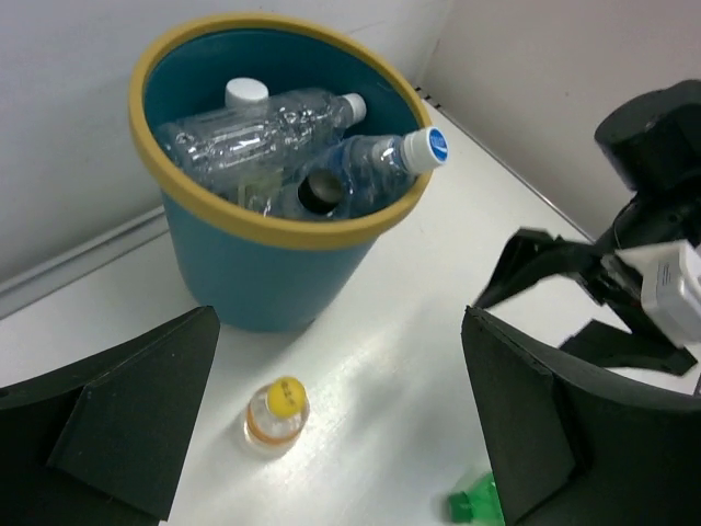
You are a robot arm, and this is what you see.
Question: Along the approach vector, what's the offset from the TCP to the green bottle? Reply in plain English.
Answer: 1.2 centimeters in the pointing direction.

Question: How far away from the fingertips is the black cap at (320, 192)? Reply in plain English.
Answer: That's about 16.3 centimeters.

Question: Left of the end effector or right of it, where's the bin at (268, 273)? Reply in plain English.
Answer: Left, no doubt.

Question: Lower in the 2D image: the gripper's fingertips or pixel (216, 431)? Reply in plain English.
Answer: Pixel (216, 431) is lower in the 2D image.

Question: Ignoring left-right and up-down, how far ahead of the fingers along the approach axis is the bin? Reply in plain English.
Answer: The bin is 13.8 centimeters ahead.

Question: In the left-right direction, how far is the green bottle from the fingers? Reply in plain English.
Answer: 14.1 centimeters right.

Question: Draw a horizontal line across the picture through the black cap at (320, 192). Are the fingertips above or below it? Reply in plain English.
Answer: The fingertips appear below the black cap at (320, 192) in the picture.

